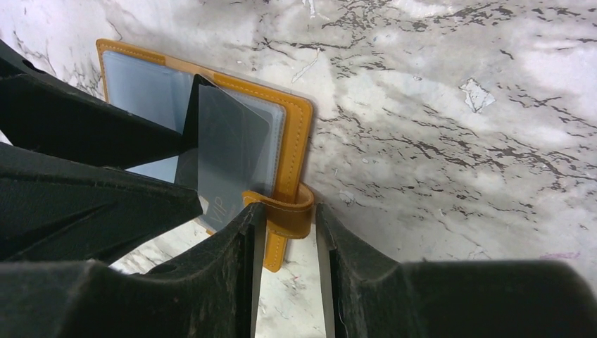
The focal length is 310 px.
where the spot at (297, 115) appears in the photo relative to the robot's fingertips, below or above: Above.
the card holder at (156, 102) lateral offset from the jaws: Left: 3.3 inches.
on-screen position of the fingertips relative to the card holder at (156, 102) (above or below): Below.
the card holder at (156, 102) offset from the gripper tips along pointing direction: 2.9 inches.
